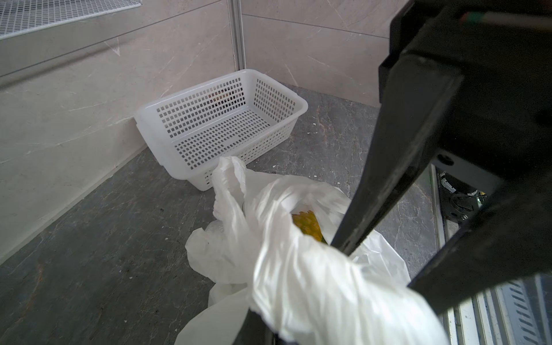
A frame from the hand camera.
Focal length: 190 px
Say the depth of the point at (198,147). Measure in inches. 20.4 in
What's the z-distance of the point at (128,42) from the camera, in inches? 17.0 in
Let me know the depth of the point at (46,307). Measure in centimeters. 29.8 cm
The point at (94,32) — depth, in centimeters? 37.7 cm
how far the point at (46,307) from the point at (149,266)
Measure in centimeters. 14.5 cm
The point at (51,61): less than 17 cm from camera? no
